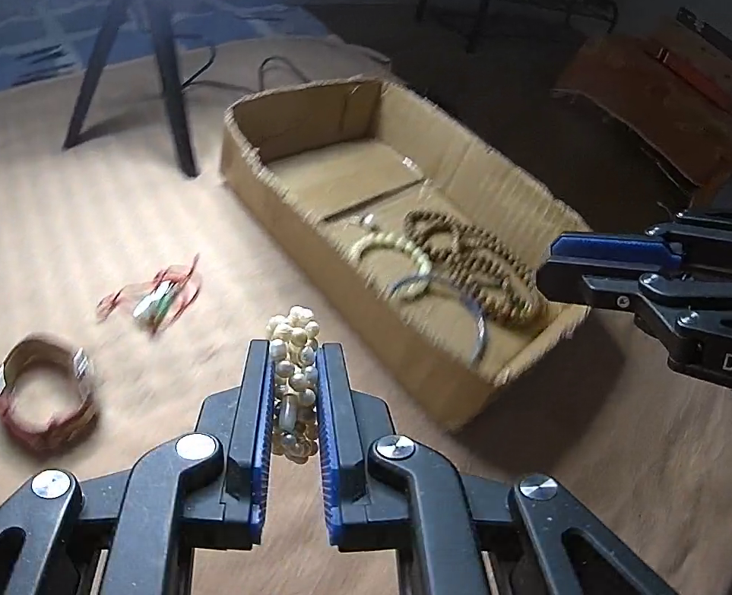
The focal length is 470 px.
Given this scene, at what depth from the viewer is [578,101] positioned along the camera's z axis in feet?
5.02

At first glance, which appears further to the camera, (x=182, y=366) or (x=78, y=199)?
(x=78, y=199)

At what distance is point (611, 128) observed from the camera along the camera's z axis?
1.49 m

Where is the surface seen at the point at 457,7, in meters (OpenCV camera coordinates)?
(0.494, -1.358, 1.911)

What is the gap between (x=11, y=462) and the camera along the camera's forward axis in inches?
6.97

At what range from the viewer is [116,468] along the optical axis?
197mm

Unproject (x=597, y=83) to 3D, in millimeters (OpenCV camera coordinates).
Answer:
(849, -711, 1389)

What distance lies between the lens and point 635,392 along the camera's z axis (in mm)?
316

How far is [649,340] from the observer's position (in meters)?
0.36

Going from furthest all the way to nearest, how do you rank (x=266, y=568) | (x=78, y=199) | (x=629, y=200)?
(x=629, y=200)
(x=78, y=199)
(x=266, y=568)

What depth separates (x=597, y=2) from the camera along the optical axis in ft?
6.53

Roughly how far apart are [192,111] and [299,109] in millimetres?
124

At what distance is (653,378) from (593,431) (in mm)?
95

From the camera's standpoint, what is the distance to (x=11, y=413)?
0.584 feet

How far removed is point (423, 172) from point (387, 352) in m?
0.20

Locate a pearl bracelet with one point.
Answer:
(293, 388)

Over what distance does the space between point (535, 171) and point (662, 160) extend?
2.185 feet
